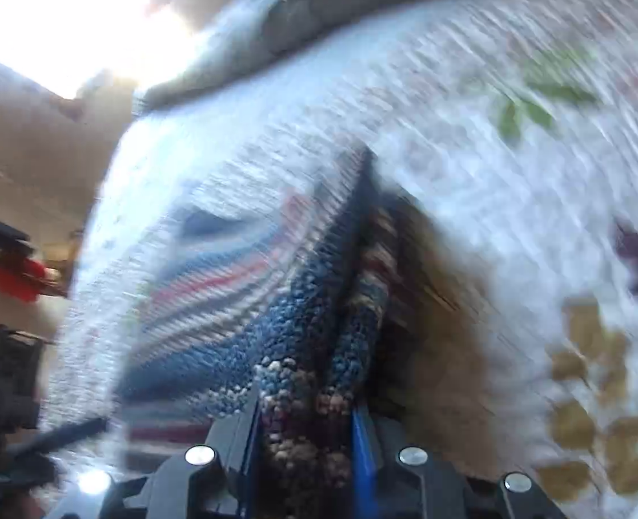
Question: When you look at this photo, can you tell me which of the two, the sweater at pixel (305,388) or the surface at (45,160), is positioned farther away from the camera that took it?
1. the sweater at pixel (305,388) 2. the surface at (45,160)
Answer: 2

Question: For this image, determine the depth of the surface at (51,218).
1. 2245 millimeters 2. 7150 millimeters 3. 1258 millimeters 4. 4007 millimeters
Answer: 1

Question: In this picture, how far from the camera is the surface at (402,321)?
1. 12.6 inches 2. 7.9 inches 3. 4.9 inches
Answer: 2

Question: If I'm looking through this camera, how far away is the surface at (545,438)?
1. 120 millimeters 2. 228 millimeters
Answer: 1

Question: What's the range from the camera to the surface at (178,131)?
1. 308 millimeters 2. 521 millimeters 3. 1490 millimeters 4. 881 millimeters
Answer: 4

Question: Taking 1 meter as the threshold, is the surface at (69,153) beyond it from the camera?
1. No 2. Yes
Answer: 2

